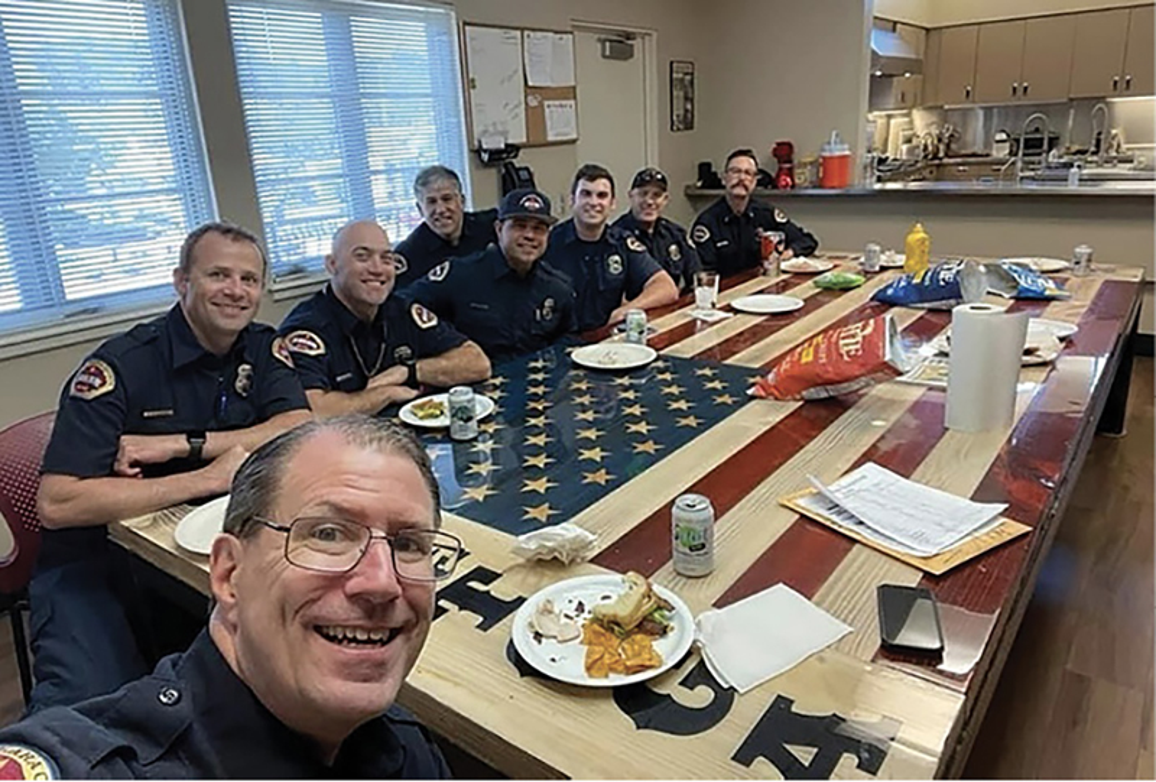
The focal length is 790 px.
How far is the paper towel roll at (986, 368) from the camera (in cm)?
171.4
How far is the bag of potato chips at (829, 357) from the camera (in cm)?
192.4
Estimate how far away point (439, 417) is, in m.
1.94
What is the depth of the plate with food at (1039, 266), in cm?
343.0
